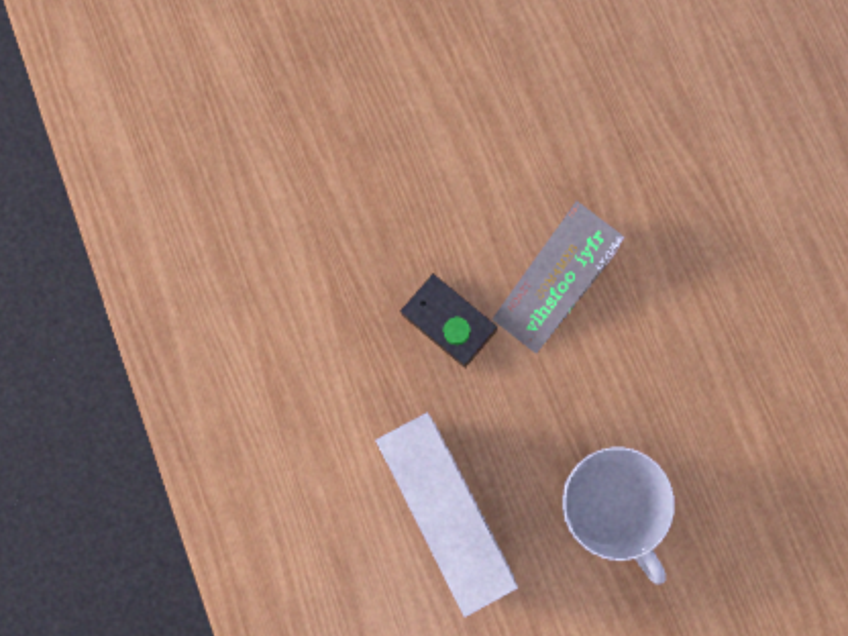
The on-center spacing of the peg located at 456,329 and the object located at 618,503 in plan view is 0.185 m.
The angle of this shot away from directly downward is 11°.
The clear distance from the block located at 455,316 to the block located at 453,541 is 0.053 m.
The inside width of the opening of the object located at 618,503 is 0.080 m.
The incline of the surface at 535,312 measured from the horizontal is 31°.
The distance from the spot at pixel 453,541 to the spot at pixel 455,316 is 0.197 m.
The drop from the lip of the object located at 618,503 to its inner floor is 0.077 m.
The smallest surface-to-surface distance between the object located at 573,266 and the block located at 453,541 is 0.100 m.
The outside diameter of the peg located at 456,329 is 0.021 m.
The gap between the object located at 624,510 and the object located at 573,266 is 0.102 m.
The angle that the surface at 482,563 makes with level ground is 0°.
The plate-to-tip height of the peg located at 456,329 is 0.012 m.
